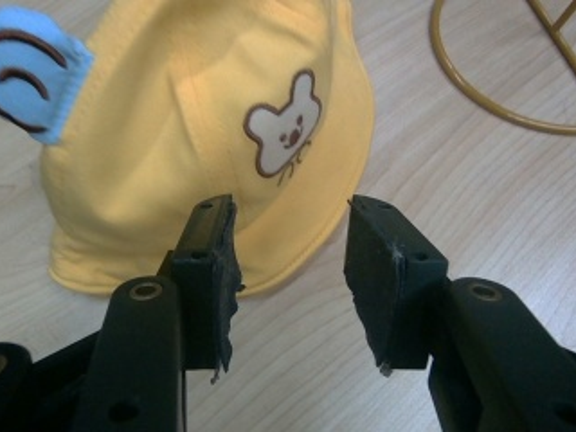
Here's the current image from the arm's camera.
- Of the spot at (98, 398) and the cap seen at (207, 135), which one is farther from the camera? Format: JSON
- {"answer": "cap seen at (207, 135)"}
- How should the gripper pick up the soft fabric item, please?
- Please pinch it gently by the edge of its brim and lift it slowly.
- How far from the camera would you say the spot at (317, 360) is, in centimeters? No need to be exact. Format: JSON
- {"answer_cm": 21}
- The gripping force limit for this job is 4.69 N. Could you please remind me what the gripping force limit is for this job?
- It is 4.69 N.
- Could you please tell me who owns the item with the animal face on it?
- Sorry, I can't tell from the photo.
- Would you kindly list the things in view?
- I can see a yellow hat with a pale animal face and a blue striped piece, part of a curved gold-coloured frame, a light wood-grain surface and two black gripper fingers.
- camera to the spot at (144, 22) distance pls
(in centimeters) No need to be exact. Format: JSON
- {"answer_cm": 14}
- Can you tell if the spot at (29, 105) is closer to the camera than the spot at (177, 288)? Format: JSON
- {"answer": false}
